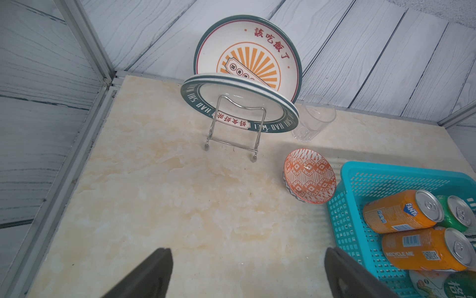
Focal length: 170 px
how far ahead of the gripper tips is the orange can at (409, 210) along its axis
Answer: 15.9 cm
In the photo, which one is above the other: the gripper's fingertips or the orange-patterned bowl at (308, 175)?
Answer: the orange-patterned bowl at (308, 175)
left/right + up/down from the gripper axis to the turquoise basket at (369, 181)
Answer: right by 26.5 cm, then down by 11.3 cm
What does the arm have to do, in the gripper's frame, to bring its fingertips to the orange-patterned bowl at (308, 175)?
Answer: right by 15.1 cm, then down by 12.3 cm, then forward by 26.5 cm
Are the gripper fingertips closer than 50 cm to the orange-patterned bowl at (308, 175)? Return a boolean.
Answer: true
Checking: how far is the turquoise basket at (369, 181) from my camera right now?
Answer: 34.9 cm
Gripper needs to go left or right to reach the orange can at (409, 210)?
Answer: right
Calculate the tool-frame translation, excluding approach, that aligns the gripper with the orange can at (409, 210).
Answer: right by 29.2 cm, then down by 12.3 cm
